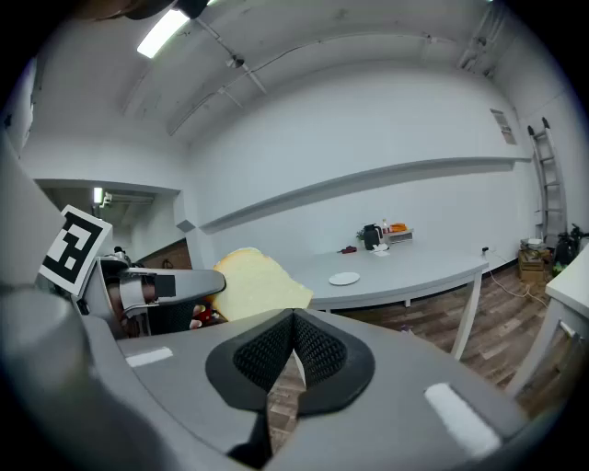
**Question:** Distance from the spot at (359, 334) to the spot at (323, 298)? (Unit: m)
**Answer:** ~0.534 metres

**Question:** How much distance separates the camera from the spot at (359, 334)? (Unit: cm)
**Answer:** 6.6 centimetres from the camera.

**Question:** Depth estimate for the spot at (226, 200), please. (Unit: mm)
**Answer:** I'd say 1725 millimetres.

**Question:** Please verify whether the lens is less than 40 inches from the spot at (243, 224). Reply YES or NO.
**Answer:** NO.

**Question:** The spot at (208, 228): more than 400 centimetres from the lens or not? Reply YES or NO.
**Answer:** NO.

